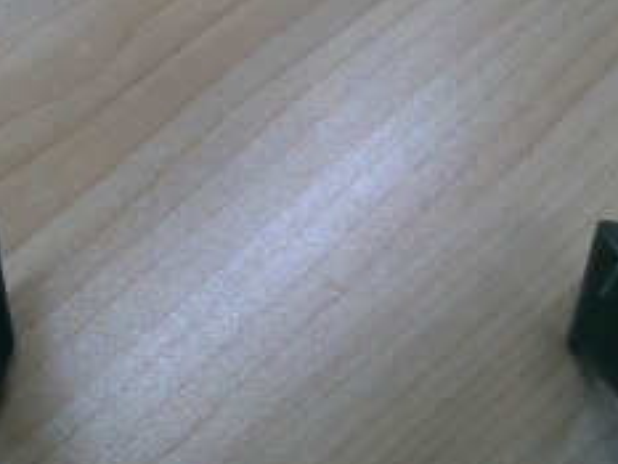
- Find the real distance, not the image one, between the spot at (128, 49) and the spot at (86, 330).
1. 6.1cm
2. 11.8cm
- 1
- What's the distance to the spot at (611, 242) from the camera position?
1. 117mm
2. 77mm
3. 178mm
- 2
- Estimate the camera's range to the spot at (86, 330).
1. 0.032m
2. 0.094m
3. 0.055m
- 2
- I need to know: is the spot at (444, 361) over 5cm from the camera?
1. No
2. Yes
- 2
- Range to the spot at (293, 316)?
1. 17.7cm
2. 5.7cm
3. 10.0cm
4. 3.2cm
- 3
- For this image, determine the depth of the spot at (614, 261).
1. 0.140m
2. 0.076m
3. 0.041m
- 2
